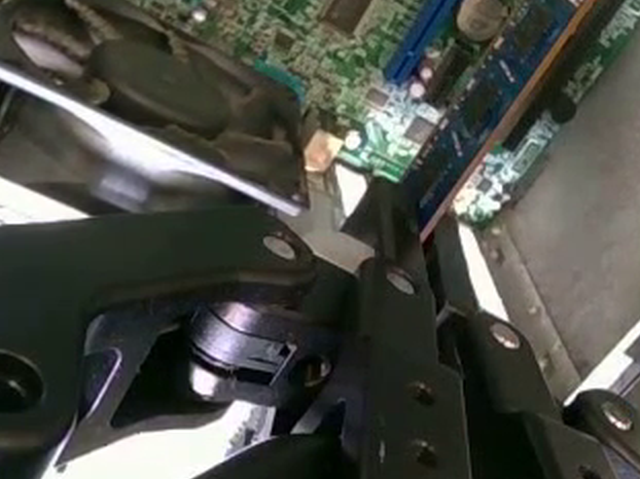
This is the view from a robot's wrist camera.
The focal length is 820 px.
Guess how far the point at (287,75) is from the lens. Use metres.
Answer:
0.343 metres
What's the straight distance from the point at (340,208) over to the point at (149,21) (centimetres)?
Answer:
9.9 centimetres
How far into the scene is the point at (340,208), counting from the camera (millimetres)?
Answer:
322 millimetres
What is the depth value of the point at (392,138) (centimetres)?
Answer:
36.2 centimetres
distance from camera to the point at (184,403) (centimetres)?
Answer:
11.3 centimetres
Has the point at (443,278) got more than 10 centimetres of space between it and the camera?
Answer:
Yes
